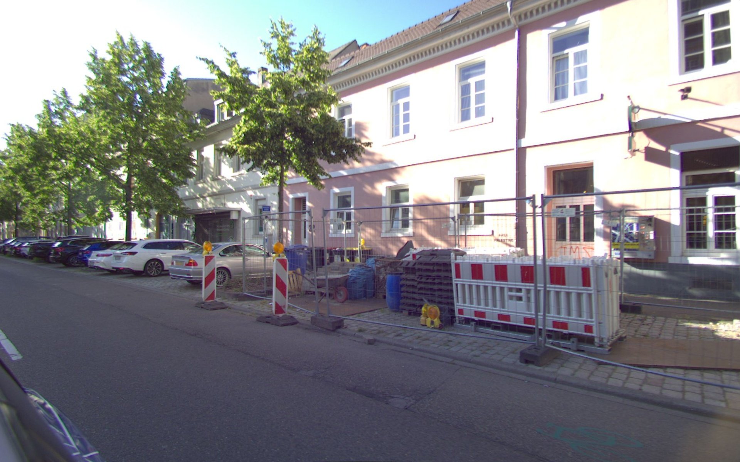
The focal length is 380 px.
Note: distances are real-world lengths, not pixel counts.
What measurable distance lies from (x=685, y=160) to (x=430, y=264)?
7.21 m

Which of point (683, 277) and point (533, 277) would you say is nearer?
point (533, 277)

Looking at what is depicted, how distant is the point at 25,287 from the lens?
12.5 meters

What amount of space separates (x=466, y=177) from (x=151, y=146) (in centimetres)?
1636

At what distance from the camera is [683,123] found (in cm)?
913

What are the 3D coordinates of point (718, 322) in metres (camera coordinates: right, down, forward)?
(6.11, 1.55, 6.62)

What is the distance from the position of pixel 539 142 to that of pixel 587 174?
1600mm

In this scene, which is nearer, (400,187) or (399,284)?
(399,284)

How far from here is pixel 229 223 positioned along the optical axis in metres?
24.2

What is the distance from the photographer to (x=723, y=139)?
870cm

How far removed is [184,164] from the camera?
2251 centimetres

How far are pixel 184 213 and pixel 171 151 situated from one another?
12.9 ft

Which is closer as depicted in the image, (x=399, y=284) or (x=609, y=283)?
(x=609, y=283)

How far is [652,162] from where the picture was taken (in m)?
9.53

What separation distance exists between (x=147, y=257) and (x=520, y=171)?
552 inches

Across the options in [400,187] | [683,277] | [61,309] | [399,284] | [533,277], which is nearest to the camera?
[533,277]

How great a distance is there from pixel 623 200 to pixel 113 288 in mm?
15272

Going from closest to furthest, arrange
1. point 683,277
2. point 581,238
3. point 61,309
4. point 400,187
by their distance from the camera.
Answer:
point 61,309 → point 683,277 → point 581,238 → point 400,187

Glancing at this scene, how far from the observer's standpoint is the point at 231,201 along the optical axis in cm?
2269

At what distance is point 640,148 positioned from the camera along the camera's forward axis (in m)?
9.69

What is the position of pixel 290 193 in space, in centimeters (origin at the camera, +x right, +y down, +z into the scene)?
(-369, -176, 1907)

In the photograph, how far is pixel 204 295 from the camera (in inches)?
410

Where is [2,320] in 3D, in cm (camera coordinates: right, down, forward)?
(-670, 164, 713)
